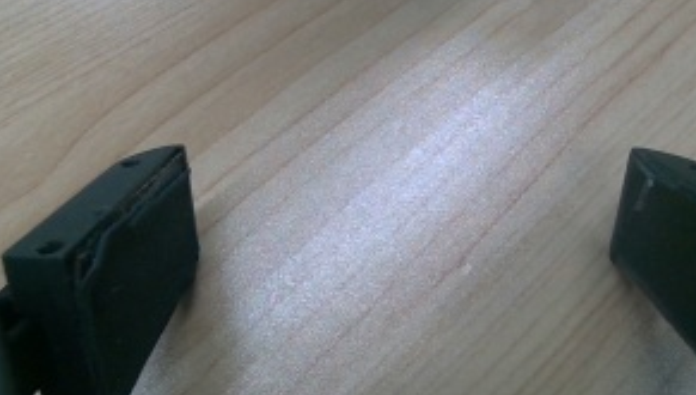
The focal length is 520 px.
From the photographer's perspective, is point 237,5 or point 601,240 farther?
point 237,5

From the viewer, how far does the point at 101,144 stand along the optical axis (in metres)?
0.114

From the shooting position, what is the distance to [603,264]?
100 millimetres

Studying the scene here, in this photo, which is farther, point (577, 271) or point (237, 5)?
point (237, 5)

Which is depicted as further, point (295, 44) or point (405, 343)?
point (295, 44)

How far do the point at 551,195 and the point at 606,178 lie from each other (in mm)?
13

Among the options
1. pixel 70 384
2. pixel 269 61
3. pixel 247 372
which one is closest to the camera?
pixel 70 384

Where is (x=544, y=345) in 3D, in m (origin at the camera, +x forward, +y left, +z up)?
(0.094, -0.036, -0.027)

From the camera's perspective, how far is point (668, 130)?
0.111m

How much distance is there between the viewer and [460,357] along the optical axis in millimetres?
94

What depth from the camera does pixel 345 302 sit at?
99mm

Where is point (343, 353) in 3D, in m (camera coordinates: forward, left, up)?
(0.095, 0.001, -0.028)

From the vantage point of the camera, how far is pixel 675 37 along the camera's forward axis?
0.398ft

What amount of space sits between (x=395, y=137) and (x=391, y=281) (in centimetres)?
3.2

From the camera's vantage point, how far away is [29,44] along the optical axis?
0.409 feet

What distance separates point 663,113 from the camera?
11.3 centimetres

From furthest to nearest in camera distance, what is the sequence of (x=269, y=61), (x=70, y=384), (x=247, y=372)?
(x=269, y=61), (x=247, y=372), (x=70, y=384)

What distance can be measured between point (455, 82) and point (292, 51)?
3.9 centimetres

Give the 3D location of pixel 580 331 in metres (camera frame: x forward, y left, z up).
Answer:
(0.095, -0.043, -0.025)

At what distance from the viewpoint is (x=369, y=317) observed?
9.8 centimetres

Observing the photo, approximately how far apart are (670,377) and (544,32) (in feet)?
0.262

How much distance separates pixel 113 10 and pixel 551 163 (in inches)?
4.31

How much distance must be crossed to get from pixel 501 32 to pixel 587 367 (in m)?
0.077
